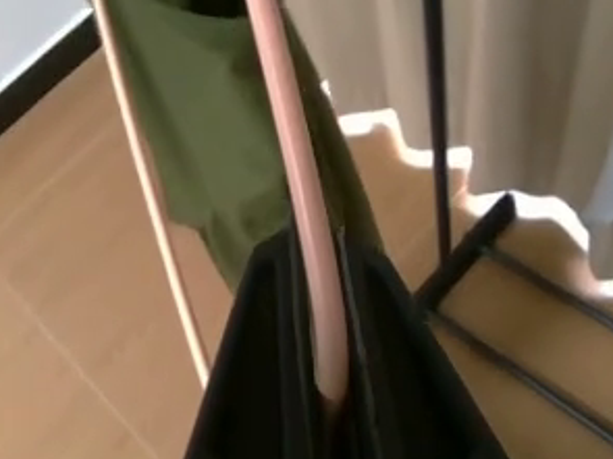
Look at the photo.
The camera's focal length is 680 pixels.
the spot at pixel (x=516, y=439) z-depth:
1044 millimeters.
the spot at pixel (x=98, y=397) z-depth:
1268 millimeters.
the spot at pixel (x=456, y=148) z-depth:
1236 millimeters.
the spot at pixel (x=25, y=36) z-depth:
1838 millimeters.
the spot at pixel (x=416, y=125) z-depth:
1256 millimeters.
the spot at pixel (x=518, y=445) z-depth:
1040 millimeters.
